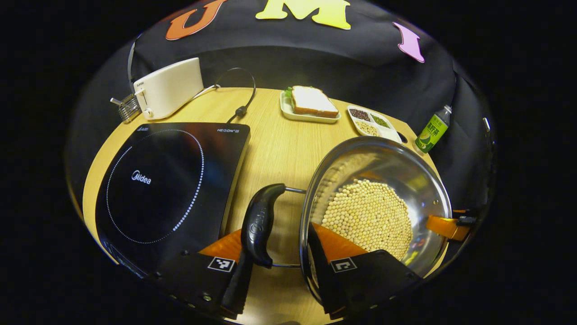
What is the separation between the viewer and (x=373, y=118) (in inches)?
13.72

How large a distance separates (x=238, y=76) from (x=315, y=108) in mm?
369

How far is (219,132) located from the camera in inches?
7.41

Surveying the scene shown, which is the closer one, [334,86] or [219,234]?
[219,234]

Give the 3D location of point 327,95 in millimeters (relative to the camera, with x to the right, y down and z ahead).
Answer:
(160, -308, 493)

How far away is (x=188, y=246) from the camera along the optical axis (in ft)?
0.292

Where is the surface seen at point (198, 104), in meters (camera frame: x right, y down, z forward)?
(-0.250, -0.191, 0.320)

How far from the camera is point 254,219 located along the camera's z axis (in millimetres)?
98

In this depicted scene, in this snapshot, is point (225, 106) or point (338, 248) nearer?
point (338, 248)

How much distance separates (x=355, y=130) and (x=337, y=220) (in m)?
0.244

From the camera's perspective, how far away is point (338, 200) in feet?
0.587

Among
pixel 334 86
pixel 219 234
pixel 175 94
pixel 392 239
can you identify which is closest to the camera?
pixel 219 234

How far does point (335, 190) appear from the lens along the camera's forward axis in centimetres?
18.5

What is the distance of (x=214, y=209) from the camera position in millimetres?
122

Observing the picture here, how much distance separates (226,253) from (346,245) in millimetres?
90

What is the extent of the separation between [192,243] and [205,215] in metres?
0.035

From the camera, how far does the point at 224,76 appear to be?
1.379ft

